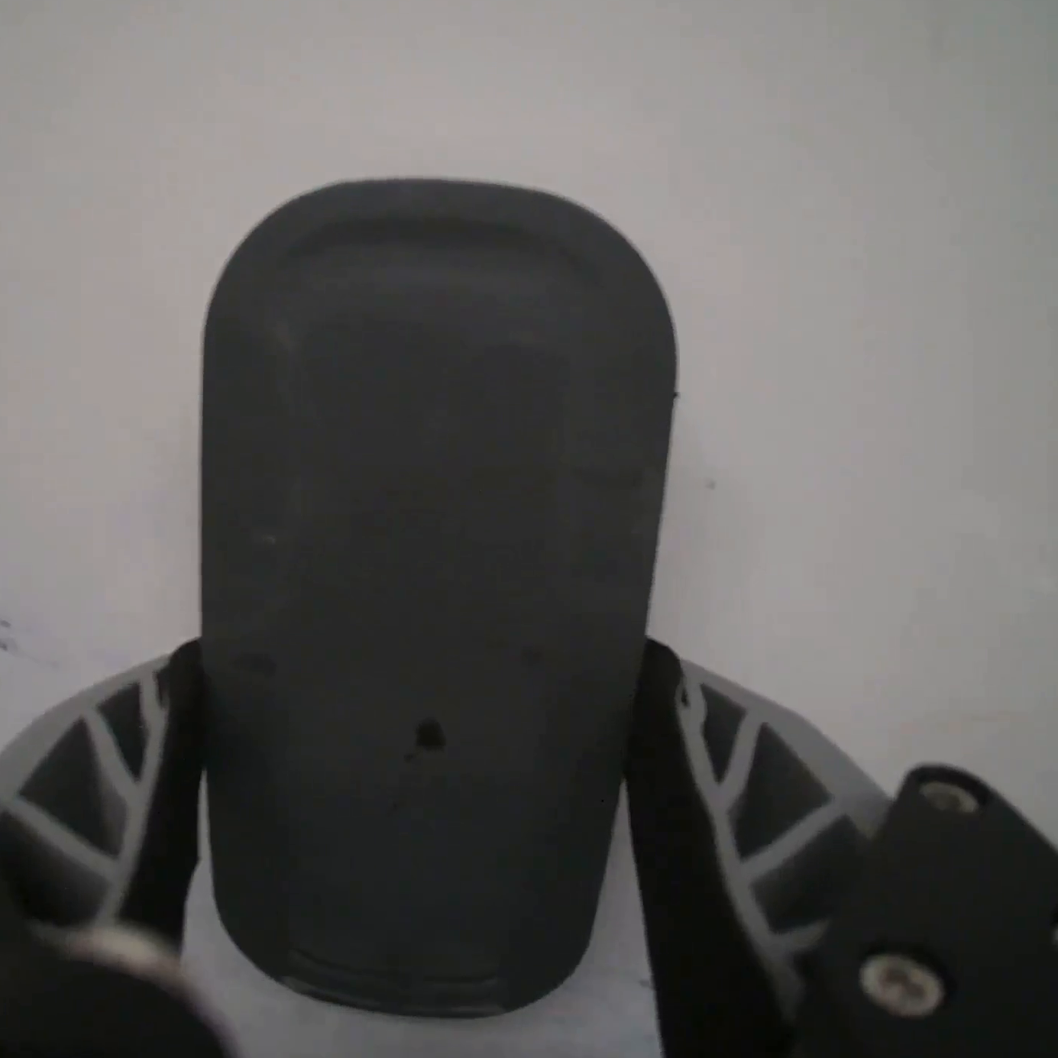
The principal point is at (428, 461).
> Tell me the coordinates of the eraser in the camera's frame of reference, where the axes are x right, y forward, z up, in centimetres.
[0.1, 9.1, -1.5]
